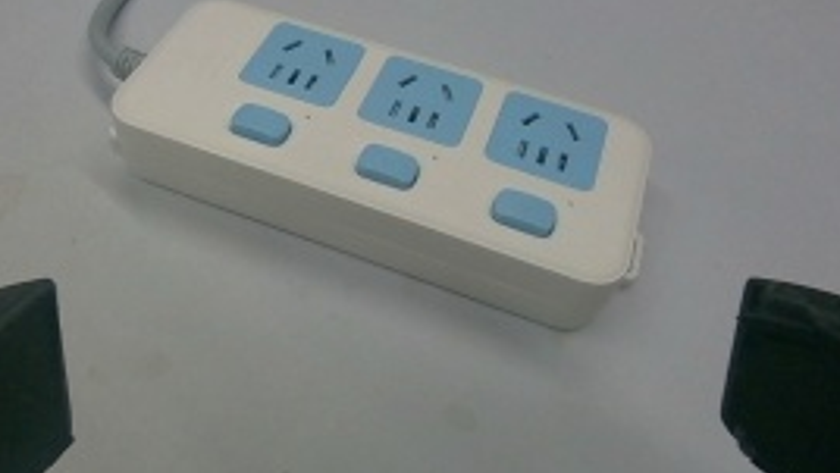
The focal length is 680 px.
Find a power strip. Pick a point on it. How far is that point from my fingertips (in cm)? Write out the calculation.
Where the fingertips would meet: at (388, 299), depth: about 11.2 cm
Power strip: at (462, 176), depth: about 20.4 cm
Ahead = object depth - fingertip depth = 20.4 - 11.2 = 9.2 cm
Right of the fingertips: about 2.9 cm
Down from the fingertips: about -3.1 cm
Total distance = sqrt(ahead^2 + right^2 + down^2) = sqrt(9.2^2 + 2.9^2 + (-3.1)^2) = 10.1 cm
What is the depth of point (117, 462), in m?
0.181
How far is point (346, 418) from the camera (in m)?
0.190
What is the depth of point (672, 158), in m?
0.252
